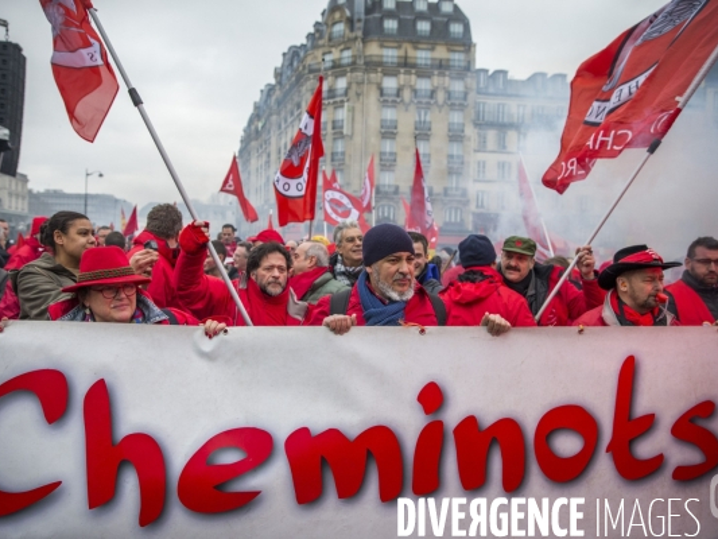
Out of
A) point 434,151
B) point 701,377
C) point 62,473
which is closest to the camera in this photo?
point 62,473

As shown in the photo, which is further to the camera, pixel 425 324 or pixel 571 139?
pixel 571 139

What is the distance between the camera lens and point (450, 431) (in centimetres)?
271

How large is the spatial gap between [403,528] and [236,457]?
29.9 inches

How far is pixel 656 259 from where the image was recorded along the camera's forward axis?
3264 millimetres

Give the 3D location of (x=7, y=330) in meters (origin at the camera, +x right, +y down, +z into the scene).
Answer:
(-1.49, 0.26, 2.61)

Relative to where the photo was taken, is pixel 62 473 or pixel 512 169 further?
pixel 512 169

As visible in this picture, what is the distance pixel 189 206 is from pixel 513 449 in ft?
6.19

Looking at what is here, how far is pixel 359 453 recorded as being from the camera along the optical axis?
2.66 m

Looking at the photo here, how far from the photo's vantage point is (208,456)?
2573 mm

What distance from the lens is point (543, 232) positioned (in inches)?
257

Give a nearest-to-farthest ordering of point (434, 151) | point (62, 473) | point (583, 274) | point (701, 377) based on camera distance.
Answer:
point (62, 473) → point (701, 377) → point (583, 274) → point (434, 151)

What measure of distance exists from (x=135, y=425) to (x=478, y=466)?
57.5 inches

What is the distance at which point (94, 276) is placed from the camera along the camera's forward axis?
286 cm

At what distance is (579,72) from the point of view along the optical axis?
4253 mm

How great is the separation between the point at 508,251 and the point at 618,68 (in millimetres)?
1334

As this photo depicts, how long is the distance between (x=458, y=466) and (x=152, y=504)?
1.27m

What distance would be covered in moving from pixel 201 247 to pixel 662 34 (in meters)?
2.99

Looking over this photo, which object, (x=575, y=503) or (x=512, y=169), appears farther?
(x=512, y=169)

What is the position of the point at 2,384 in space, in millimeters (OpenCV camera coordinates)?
(-1480, 477, 2556)

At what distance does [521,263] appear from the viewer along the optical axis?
431 centimetres

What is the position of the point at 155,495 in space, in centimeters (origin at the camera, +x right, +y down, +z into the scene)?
(-82, 91, 251)

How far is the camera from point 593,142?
12.5ft
